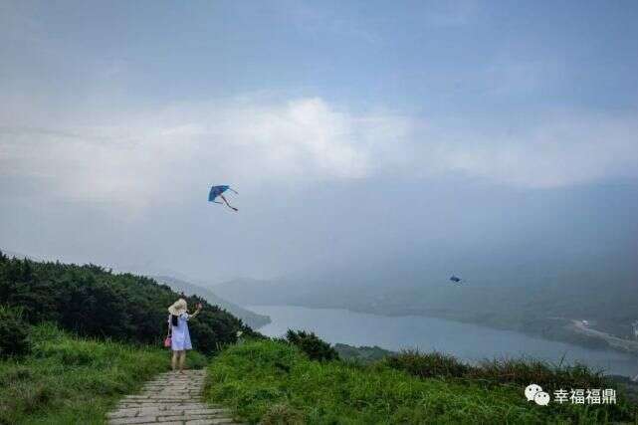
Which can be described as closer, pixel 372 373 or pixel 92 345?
pixel 372 373

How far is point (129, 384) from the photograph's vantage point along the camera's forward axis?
10.0m

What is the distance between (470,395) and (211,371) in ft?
18.7

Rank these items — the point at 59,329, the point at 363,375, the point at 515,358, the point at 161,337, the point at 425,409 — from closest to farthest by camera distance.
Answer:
the point at 425,409 → the point at 363,375 → the point at 515,358 → the point at 59,329 → the point at 161,337

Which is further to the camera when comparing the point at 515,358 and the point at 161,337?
the point at 161,337

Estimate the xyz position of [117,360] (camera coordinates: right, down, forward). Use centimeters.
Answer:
(-466, 344, 1155)

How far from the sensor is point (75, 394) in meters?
8.27

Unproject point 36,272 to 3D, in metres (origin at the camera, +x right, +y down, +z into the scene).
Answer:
(-10.00, 2.11, 17.64)

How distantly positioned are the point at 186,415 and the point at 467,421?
4109 millimetres

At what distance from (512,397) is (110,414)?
6428 mm

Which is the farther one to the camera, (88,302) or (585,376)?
(88,302)

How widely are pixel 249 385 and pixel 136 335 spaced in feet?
36.6

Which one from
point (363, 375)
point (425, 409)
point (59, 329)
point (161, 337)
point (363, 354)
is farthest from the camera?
point (363, 354)

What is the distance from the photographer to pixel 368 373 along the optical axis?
10.7 meters

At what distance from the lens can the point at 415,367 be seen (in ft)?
41.3

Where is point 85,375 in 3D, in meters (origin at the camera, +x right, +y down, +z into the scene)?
(-4.51, 3.14, 9.60)

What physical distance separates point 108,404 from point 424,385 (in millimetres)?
5455

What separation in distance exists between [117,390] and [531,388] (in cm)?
747

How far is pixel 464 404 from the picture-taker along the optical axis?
7.48 m

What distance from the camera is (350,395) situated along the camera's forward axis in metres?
8.23

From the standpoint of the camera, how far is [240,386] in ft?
28.7

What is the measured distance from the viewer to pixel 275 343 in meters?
14.5

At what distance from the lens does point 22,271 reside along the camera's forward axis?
16.8m
